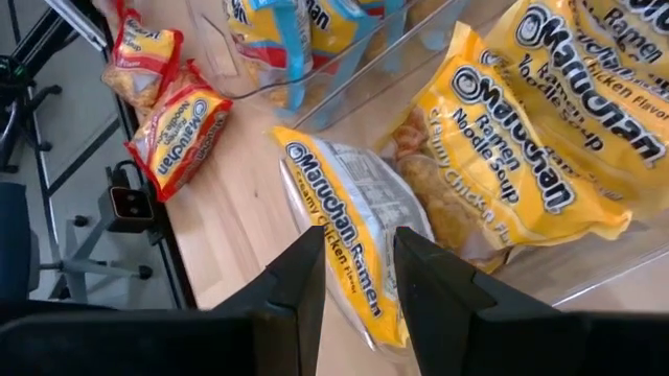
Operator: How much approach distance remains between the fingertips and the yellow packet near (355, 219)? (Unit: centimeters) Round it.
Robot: roughly 7 cm
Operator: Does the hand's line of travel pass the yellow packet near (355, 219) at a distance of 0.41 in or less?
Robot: no
